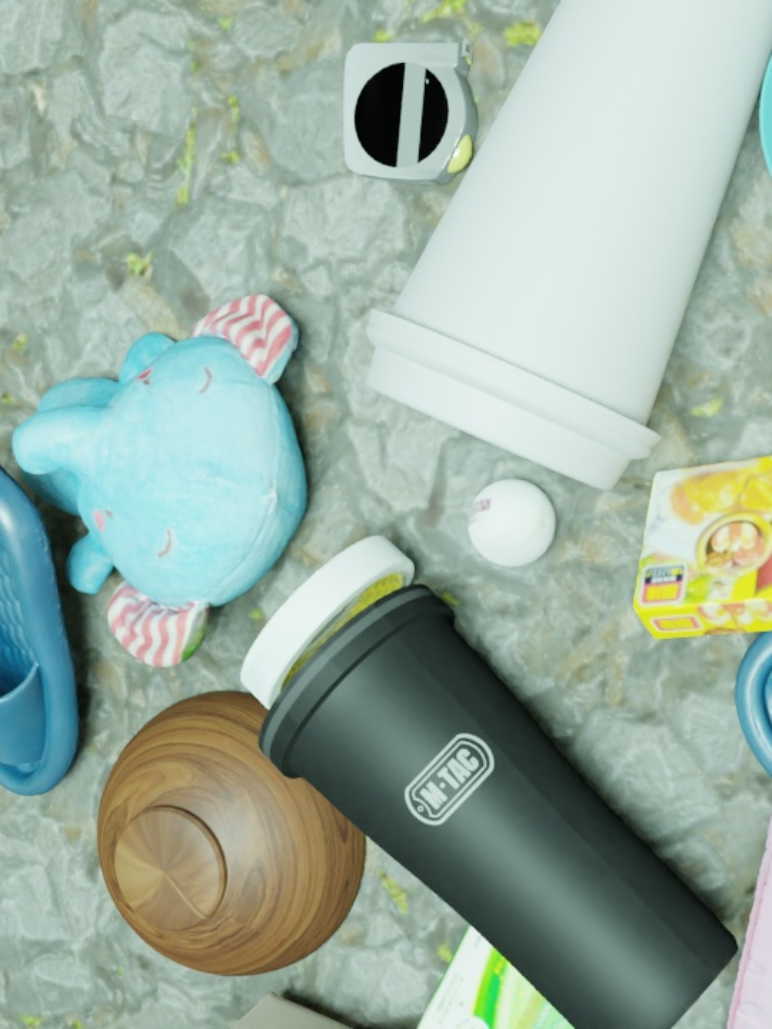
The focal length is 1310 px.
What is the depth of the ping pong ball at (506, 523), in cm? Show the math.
Opposite edges: (466, 523), (556, 523)
True size ≈ 4.1 cm
Size in pixels = 556 - 466 = 90 px
Depth = focal length × true size / size in pixels = 1310 × 4.1 / 90 = 59.7 cm
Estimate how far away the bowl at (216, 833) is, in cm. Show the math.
Opposite edges: (136, 733), (311, 954)
True size ≈ 14.0 cm
Size in pixels = √((311 - 136)² + (954 - 733)²) = 282 px
Depth = focal length × true size / size in pixels = 1310 × 14.0 / 282 = 65.0 cm
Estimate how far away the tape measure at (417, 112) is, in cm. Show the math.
Opposite edges: (409, 42), (409, 181)
True size ≈ 6.5 cm
Size in pixels = 181 - 42 = 139 px
Depth = focal length × true size / size in pixels = 1310 × 6.5 / 139 = 61.3 cm
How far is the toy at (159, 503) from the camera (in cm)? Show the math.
Opposite edges: (58, 383), (182, 660)
True size ≈ 14.7 cm
Size in pixels = √((182 - 58)² + (660 - 383)²) = 303 px
Depth = focal length × true size / size in pixels = 1310 × 14.7 / 303 = 63.6 cm
